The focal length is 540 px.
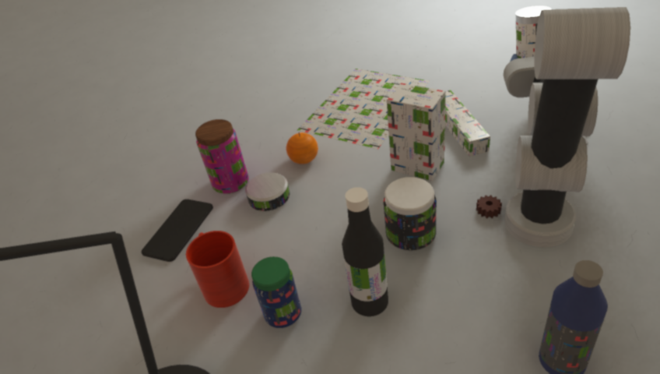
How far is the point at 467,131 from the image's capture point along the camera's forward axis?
3.601ft

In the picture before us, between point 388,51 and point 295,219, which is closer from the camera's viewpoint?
point 295,219

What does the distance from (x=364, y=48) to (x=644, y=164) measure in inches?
30.70

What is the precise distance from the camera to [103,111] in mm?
1428

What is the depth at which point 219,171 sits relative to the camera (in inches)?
41.63

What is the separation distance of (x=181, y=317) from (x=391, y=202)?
395 millimetres

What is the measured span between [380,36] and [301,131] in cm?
48.7

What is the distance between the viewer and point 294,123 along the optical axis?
1269mm

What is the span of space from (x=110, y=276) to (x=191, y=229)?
0.538 ft

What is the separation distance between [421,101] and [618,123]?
0.463 metres

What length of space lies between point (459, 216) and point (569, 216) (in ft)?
0.598

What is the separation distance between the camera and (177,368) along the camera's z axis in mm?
790

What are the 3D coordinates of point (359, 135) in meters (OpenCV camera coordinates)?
(0.067, -0.114, 1.198)

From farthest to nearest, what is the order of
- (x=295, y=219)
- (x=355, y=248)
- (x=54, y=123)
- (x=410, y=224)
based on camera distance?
(x=54, y=123) → (x=295, y=219) → (x=410, y=224) → (x=355, y=248)

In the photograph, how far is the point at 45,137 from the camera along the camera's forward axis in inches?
53.67

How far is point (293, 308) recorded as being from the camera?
2.689 ft

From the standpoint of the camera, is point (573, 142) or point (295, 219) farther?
point (295, 219)

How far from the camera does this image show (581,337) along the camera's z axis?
656 mm

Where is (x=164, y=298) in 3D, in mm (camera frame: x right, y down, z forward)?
(-283, 191, 916)

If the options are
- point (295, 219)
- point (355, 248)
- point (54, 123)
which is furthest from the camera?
point (54, 123)

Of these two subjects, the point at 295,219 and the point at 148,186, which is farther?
the point at 148,186

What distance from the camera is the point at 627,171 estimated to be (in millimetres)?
1006

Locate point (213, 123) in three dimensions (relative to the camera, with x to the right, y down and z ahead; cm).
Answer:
(-22.9, -12.5, 105.5)
